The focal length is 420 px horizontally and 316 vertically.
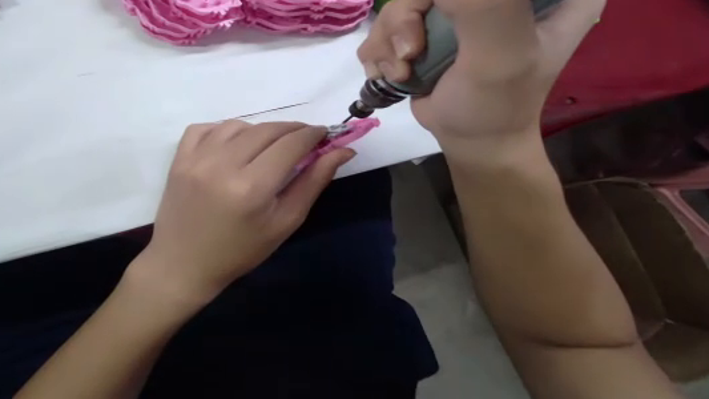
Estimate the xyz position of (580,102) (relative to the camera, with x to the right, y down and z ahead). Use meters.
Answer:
(0.186, -0.109, 0.377)

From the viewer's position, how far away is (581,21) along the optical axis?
0.156 m

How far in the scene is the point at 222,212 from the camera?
0.210 metres

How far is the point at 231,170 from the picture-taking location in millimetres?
205

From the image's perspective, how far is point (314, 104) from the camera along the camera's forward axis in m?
0.282

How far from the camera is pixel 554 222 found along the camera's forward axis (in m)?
0.247

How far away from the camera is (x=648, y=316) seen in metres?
1.300

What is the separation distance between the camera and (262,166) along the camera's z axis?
20.9 cm

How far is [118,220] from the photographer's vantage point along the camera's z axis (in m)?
0.248

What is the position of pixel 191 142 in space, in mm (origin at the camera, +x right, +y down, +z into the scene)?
(-95, -42, 233)

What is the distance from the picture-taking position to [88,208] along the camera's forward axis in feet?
0.791
